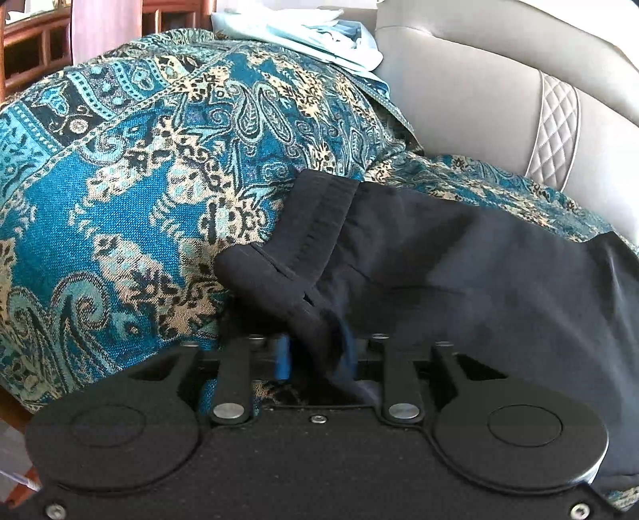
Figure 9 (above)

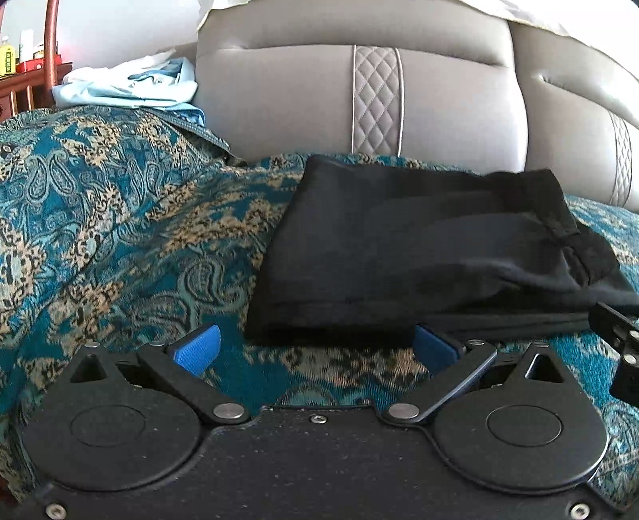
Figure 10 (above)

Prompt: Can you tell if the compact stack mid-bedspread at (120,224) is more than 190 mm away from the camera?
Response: yep

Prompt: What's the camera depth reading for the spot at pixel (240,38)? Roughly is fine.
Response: 470 mm

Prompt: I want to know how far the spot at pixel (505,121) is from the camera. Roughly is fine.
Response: 450 mm

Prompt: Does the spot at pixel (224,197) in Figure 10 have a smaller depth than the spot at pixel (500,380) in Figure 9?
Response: nope

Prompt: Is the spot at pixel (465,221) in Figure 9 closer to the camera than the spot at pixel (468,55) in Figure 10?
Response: yep

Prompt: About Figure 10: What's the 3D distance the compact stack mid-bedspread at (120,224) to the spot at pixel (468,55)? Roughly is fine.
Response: 658 mm

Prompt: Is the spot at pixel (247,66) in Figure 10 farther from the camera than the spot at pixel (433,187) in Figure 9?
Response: yep

